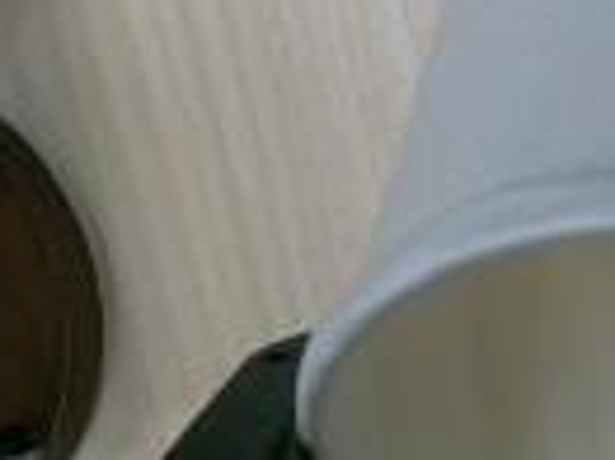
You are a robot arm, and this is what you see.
The distance from the camera to the point at (86, 340) is 24.3 centimetres.
The z-distance from the camera to the point at (86, 39) is 24.1 centimetres.
The distance between the lens and the point at (86, 288) is 24.3 centimetres.
Looking at the point at (265, 452) and the point at (166, 307), the camera sits closer to the point at (265, 452).
